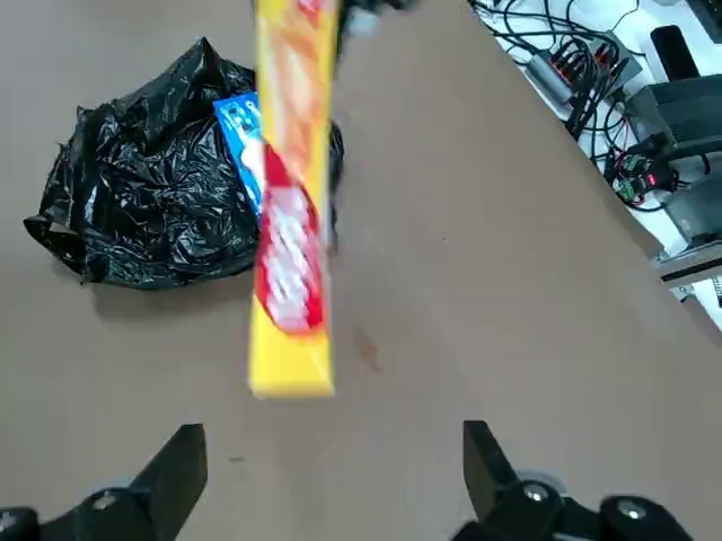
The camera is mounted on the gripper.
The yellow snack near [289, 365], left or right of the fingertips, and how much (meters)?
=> 0.025 meters to the left
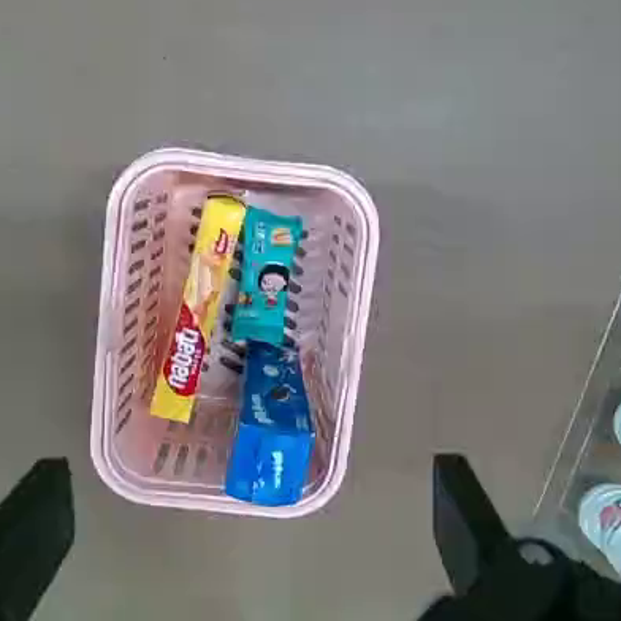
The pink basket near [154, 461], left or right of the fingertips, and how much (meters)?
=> 0.109 meters to the left
